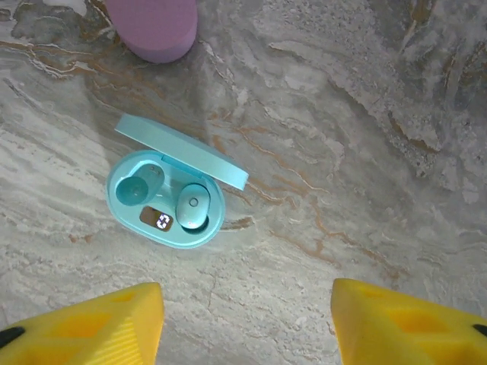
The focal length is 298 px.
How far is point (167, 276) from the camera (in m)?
0.164
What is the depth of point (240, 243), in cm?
16.8
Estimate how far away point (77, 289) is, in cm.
15.8
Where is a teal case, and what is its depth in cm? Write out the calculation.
Location: (122, 201)
Edges: (119, 162), (223, 214)
Apparent size = √((223 - 119)² + (214 - 162)²) = 116 px
True size ≈ 5.7 cm
Depth = focal length × true size / apparent size = 298 × 5.7 / 116 = 14.6 cm
